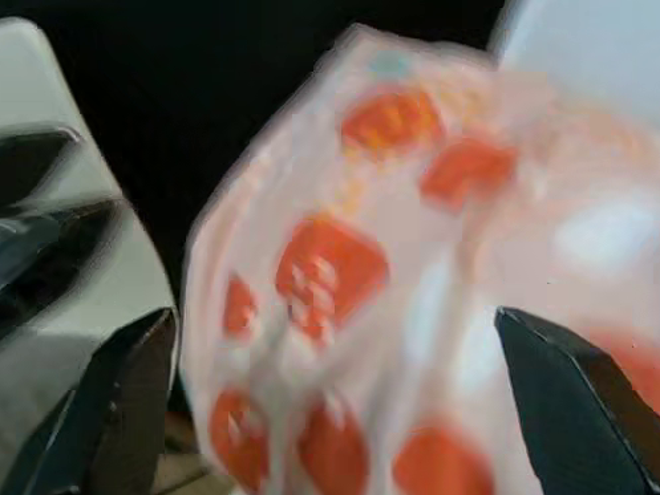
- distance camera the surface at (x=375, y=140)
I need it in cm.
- Roughly 35 centimetres
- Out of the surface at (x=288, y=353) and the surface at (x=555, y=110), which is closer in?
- The surface at (x=288, y=353)
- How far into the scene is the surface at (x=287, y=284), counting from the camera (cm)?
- Roughly 31 centimetres
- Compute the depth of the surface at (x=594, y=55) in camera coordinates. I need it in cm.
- Roughly 37 centimetres
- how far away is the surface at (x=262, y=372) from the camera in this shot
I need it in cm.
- Roughly 29 centimetres
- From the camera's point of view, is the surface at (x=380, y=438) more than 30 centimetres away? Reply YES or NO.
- NO
